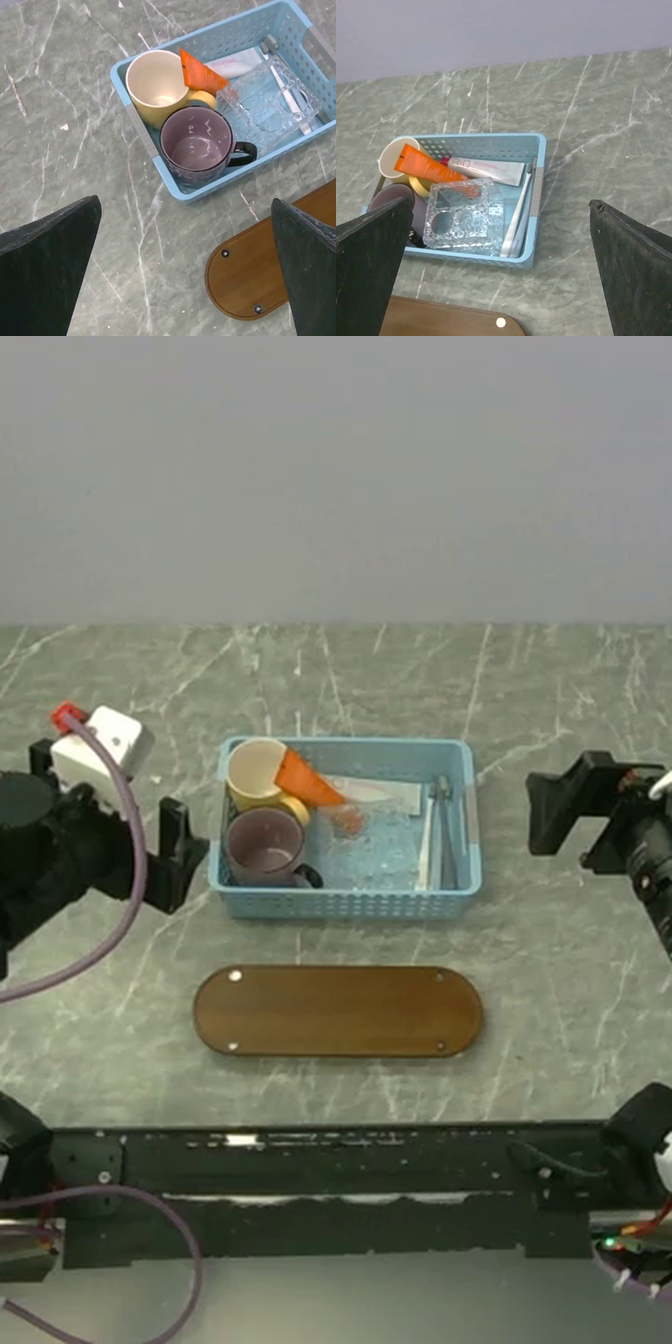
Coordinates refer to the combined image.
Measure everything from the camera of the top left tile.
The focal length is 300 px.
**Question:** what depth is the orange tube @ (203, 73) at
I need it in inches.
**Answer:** About 14.9in.

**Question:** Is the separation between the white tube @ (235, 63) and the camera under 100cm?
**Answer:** Yes.

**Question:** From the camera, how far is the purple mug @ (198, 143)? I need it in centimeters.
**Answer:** About 42.0cm.

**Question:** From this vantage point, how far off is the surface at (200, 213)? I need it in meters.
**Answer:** About 0.424m.

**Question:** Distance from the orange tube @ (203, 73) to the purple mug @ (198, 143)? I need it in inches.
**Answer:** About 3.8in.

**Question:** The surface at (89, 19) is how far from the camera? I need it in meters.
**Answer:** About 0.542m.

